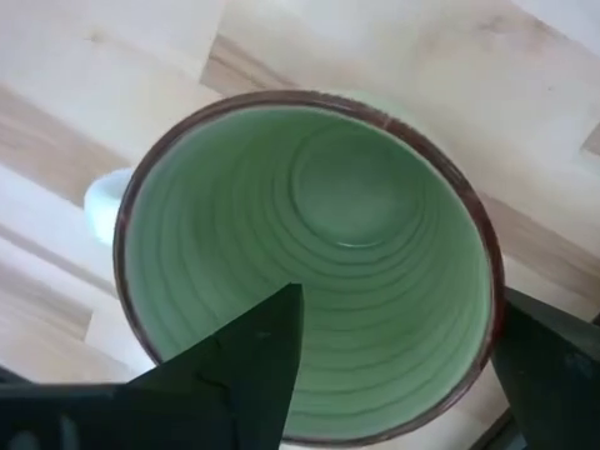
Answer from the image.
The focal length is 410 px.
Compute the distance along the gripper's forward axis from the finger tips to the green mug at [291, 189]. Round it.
6 cm
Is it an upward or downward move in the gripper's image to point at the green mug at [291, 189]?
up
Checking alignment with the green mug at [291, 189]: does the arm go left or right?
left
